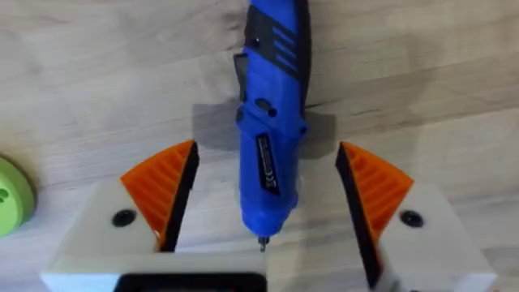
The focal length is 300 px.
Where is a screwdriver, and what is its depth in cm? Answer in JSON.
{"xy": [272, 129], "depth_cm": 22.4}
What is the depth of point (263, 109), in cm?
22.0
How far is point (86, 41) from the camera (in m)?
0.247
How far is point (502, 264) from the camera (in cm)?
29.7
